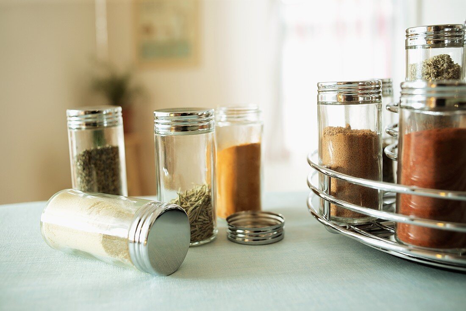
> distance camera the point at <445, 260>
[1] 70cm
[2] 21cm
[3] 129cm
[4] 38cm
[4]
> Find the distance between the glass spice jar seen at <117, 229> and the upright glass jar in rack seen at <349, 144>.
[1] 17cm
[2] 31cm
[1]
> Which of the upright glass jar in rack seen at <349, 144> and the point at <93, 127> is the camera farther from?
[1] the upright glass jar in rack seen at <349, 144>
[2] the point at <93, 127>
[2]
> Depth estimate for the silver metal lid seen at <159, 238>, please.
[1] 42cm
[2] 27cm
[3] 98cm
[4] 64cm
[1]
